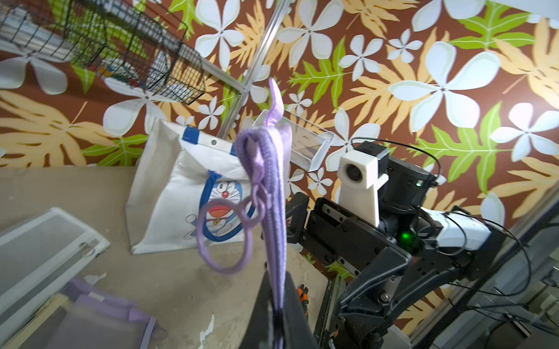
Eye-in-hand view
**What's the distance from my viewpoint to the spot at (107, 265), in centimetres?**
Approx. 36.5 centimetres.

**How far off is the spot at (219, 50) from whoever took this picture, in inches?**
Approx. 27.1 inches.

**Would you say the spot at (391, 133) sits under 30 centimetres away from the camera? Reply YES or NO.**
NO.

